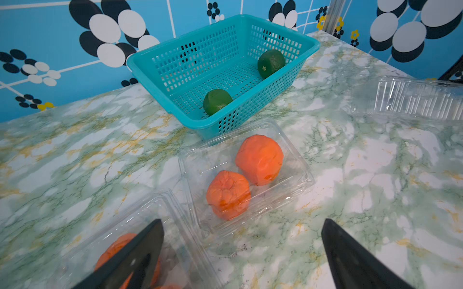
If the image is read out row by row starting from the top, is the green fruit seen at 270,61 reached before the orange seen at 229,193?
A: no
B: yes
B
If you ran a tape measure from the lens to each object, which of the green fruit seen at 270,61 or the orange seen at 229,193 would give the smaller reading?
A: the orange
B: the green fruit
A
